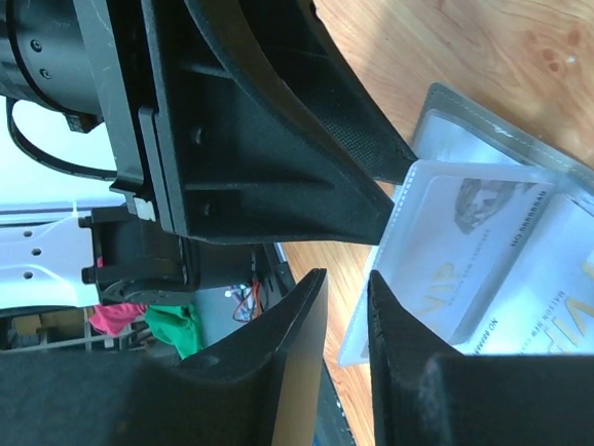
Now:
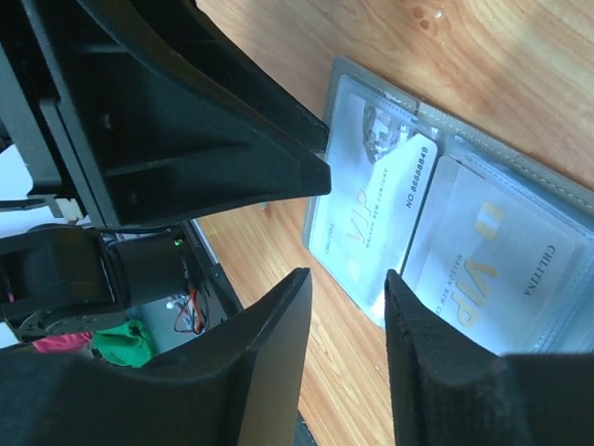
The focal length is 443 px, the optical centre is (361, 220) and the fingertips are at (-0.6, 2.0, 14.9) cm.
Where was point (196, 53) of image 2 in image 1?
[305, 64]
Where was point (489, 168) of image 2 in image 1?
out of view
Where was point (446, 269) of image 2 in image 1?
[543, 304]
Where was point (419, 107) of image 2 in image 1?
[533, 144]
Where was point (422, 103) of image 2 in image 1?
[537, 140]
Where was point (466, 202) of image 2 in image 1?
[576, 242]
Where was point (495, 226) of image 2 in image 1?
out of view
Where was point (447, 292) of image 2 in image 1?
[541, 326]
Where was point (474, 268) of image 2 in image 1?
[575, 307]
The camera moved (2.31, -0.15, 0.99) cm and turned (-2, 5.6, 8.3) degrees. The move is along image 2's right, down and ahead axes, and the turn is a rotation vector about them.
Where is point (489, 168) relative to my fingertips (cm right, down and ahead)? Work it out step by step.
In image 1: out of view, so can't triangulate
Depth ≈ 13.4 cm
Right of the camera = (x - centre x) · depth / focal length = (489 - 361) · 13.4 / 443 = 3.9 cm
Down from the camera = (y - centre y) · depth / focal length = (168 - 220) · 13.4 / 443 = -1.6 cm
Offset = (right, down, depth) - fingertips = (3.9, -1.6, 13.4) - (-0.6, 2.0, 14.9) = (4.5, -3.6, -1.5) cm
Is that point where the fingertips would close? no
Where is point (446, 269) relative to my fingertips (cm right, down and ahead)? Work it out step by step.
In image 1: (543, 304)
Lens distortion: small
Without the rotation = (543, 304) rotated by (2, -5.6, -8.3) degrees = (502, 263)
Disparity in x = 502 - 446 = 56 px
Pixels from centre = 502 - 361 = 141 px
Depth = (focal length · move right - pixels from centre · move ahead) / disparity = (443 · 2.31 - 141 · 0.99) / 56 = (1023.33 - 139.59) / 56 = 883.74 / 56 = 15.8 cm
Right of the camera = (x - centre x) · depth / focal length = (446 - 361) · 15.8 / 443 = 3.0 cm
Down from the camera = (y - centre y) · depth / focal length = (269 - 220) · 15.8 / 443 = 1.7 cm
Offset = (right, down, depth) - fingertips = (3.0, 1.7, 15.8) - (-0.6, 2.0, 14.9) = (3.6, -0.3, 0.9) cm
Is that point where the fingertips would close? maybe
